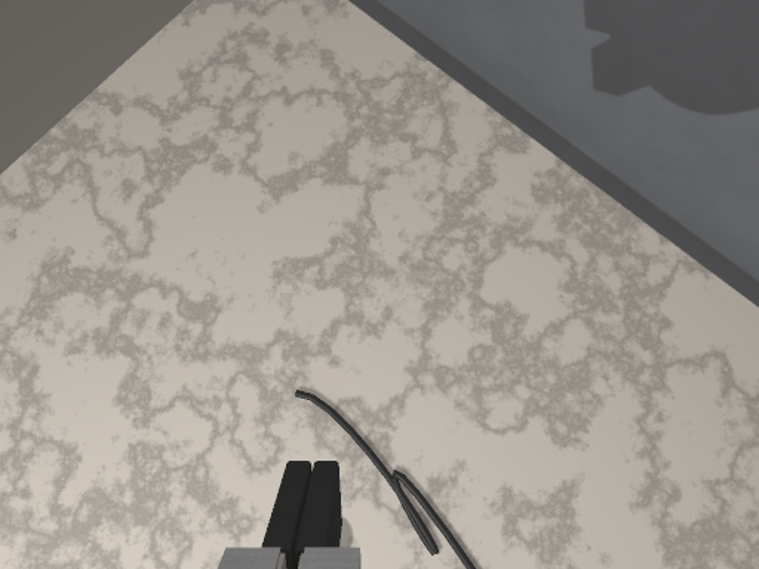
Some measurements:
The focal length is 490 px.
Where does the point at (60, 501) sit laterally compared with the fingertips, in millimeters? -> 261 millimeters to the left
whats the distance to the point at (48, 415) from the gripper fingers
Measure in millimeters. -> 407 millimeters
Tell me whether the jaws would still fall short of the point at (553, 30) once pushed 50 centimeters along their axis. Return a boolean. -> False
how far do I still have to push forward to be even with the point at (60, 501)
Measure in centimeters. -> 21.6 centimeters
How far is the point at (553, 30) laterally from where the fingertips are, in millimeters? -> 155 millimeters to the right
